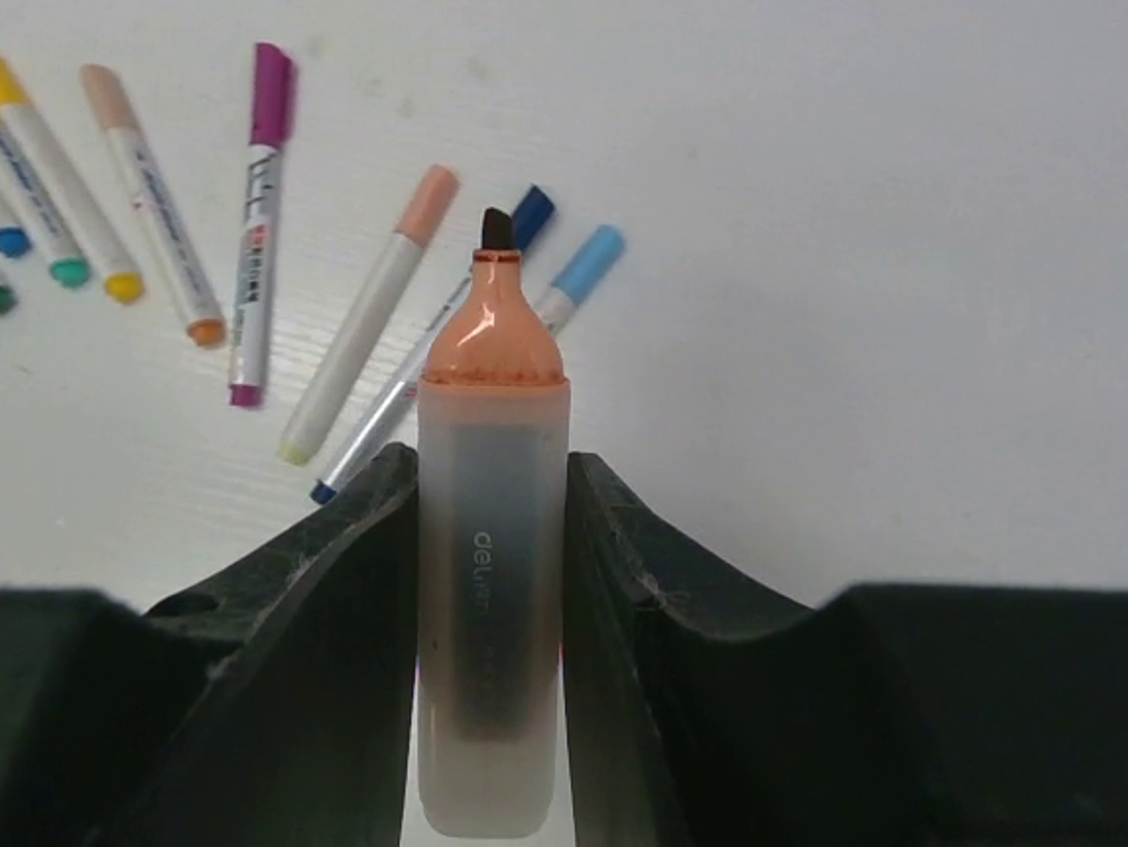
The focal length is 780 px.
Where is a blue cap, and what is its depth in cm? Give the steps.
Pixel: (595, 257)
Opposite edges: (566, 293), (617, 231)
Apparent span = √((617 - 566)² + (293 - 231)²) = 80 px
Physical span ≈ 3.0 cm
Depth = focal length · physical span / apparent span = 780 · 3.0 / 80 = 29.2 cm
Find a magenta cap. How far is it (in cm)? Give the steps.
Pixel: (276, 69)
Opposite edges: (270, 146), (275, 46)
Apparent span = √((275 - 270)² + (146 - 46)²) = 100 px
Physical span ≈ 4.0 cm
Depth = focal length · physical span / apparent span = 780 · 4.0 / 100 = 31.2 cm
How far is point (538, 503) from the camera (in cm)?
11.5
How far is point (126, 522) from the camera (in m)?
0.285
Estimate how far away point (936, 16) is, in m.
0.296
